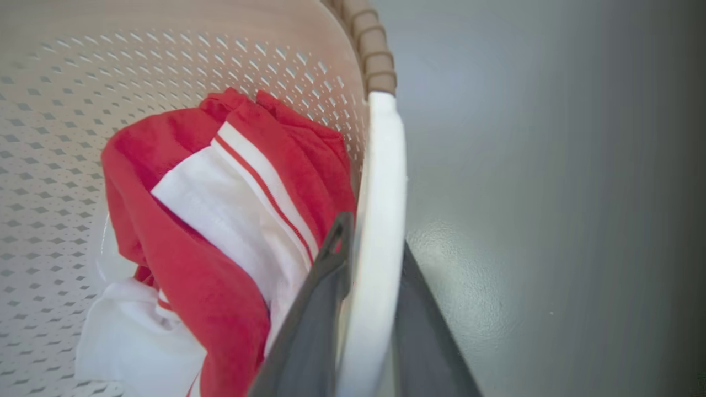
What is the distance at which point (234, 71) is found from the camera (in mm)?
188

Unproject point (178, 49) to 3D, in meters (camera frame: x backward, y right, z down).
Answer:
(-0.176, -0.116, -0.098)

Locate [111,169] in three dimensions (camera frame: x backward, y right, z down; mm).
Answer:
(-166, -152, -17)

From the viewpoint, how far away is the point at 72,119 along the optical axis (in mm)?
198

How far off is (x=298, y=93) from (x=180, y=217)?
11.0cm

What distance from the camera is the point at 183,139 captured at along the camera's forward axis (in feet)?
0.626

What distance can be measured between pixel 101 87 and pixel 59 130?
0.050 meters

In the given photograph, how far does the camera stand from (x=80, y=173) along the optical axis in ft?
0.679

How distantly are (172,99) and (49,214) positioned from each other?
13.5 cm

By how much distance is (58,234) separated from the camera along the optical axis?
20.8 centimetres

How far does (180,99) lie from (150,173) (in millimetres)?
74

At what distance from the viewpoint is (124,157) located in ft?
0.566

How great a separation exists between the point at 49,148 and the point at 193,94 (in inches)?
4.69

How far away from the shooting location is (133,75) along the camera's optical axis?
19.2 cm

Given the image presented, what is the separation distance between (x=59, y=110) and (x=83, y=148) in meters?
0.032

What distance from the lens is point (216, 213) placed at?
16.5 centimetres

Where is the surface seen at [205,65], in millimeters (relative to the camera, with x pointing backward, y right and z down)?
(-186, -103, -92)

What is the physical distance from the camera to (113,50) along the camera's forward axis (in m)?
0.173
